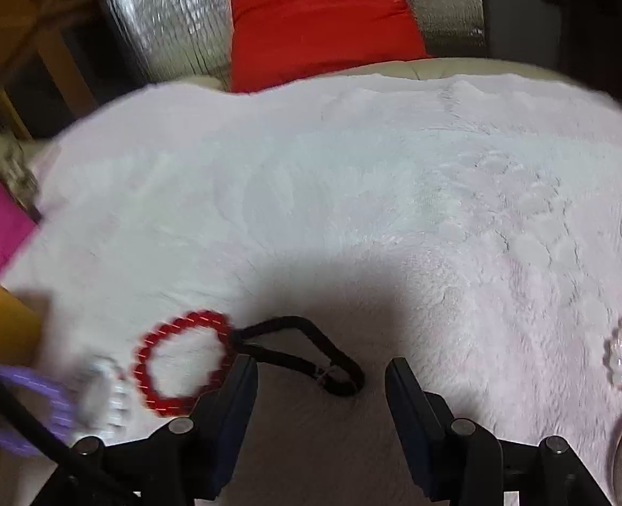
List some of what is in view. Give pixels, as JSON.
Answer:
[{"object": "red bead bracelet", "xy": [182, 363]}, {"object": "white bead bracelet", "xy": [104, 395]}]

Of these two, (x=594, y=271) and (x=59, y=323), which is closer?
(x=594, y=271)

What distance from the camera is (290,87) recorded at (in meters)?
0.441

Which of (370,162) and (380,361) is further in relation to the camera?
(370,162)

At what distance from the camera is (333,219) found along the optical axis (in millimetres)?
205

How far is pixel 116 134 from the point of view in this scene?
482 mm

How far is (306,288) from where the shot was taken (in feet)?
0.572

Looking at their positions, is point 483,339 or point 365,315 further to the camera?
point 365,315

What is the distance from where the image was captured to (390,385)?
10.7 cm

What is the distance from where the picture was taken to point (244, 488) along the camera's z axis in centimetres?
11.1

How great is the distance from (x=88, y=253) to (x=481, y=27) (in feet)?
3.029

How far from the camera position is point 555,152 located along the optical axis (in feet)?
0.643

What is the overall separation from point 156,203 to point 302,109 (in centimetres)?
19.0

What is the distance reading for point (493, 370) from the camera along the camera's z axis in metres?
0.119

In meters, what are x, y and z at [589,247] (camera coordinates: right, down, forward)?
(0.159, -0.007, 0.139)

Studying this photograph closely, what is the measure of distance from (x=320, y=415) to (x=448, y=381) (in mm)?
56

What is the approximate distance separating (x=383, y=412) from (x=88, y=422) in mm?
176

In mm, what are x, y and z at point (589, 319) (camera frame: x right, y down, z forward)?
(136, 29, 116)
